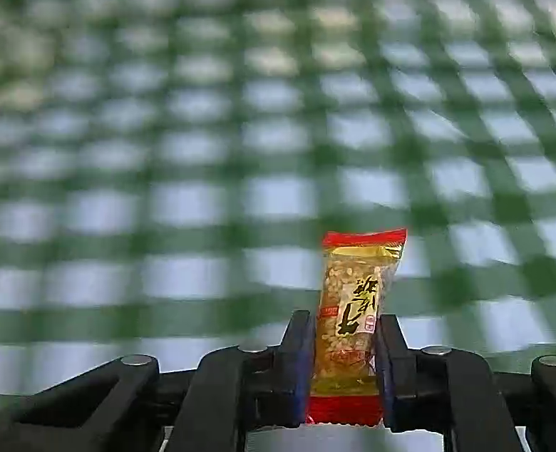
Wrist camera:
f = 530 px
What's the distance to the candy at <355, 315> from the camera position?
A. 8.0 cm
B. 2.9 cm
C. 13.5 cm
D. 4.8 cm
C. 13.5 cm
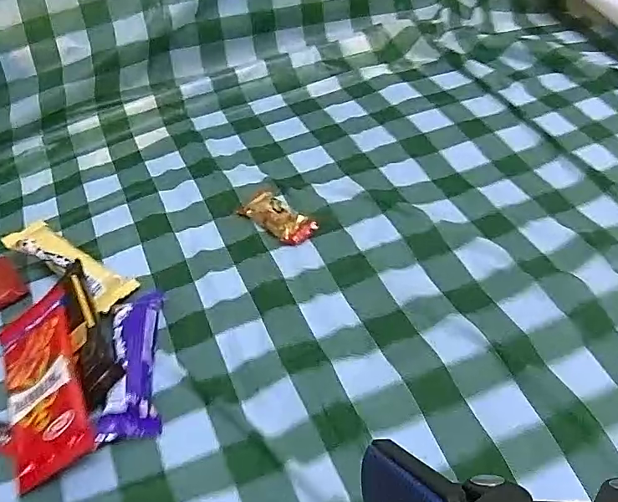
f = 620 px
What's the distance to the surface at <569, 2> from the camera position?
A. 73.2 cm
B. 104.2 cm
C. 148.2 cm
A. 73.2 cm
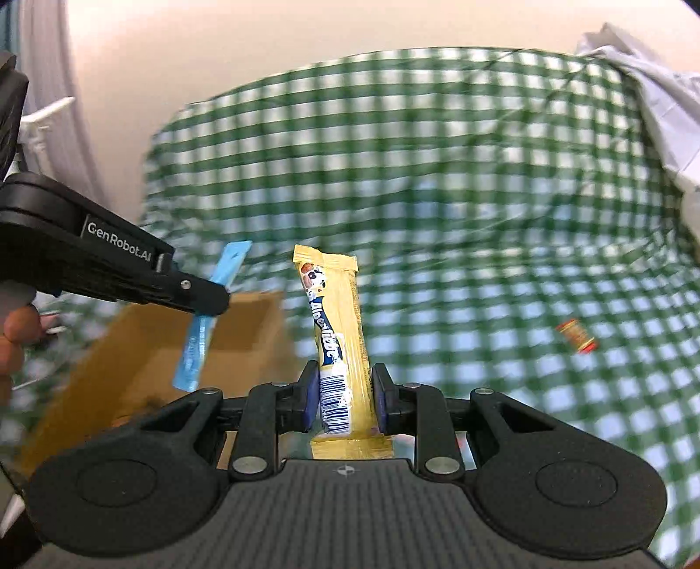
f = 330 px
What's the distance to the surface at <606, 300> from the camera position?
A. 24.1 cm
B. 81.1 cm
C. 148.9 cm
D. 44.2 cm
D. 44.2 cm
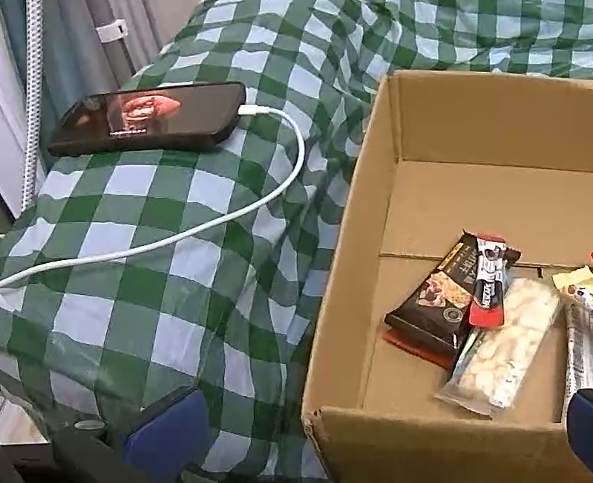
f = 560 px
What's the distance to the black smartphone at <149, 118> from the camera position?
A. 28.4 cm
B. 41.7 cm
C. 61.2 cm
B. 41.7 cm
